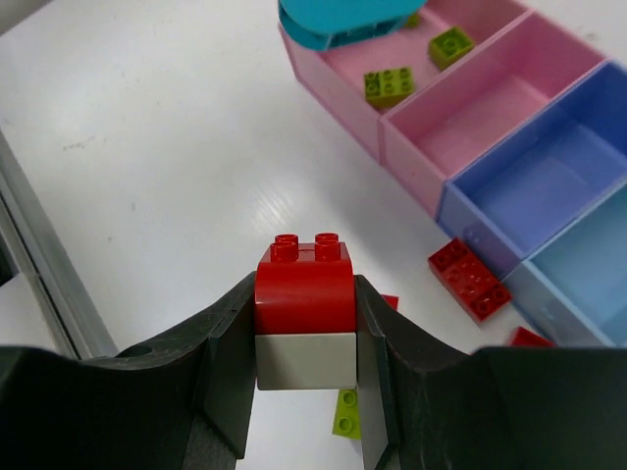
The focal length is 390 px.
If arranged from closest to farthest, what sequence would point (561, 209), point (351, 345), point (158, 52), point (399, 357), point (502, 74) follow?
point (399, 357) → point (351, 345) → point (561, 209) → point (502, 74) → point (158, 52)

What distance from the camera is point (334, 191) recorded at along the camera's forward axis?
1.217ft

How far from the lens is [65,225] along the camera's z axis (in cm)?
41.8

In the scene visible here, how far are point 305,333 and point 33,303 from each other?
381 mm

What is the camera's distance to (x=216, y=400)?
0.081 m

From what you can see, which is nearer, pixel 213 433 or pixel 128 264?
pixel 213 433

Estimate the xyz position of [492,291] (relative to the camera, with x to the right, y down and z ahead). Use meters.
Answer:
(0.138, 0.044, 0.294)

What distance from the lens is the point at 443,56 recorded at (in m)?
0.369

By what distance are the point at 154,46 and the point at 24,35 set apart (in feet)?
0.712

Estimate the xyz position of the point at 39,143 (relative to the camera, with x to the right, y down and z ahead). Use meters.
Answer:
(-0.331, -0.110, 0.468)

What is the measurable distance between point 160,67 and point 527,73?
1.355 ft

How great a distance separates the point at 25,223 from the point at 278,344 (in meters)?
0.441

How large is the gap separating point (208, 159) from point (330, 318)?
13.17 inches

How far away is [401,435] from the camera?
2.45 inches

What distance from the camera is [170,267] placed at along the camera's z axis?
1.234 feet

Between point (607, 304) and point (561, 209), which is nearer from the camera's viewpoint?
point (607, 304)

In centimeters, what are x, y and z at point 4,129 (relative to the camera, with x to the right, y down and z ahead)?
(-38.9, -13.3, 48.9)

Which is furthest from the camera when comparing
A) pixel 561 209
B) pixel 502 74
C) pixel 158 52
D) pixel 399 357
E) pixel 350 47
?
pixel 158 52

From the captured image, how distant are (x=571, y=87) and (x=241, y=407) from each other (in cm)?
32.2

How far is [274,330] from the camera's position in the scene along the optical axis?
11.7cm

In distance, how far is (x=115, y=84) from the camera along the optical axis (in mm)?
479

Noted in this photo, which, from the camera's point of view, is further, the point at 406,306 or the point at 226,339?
the point at 406,306

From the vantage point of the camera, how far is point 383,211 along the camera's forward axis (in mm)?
354
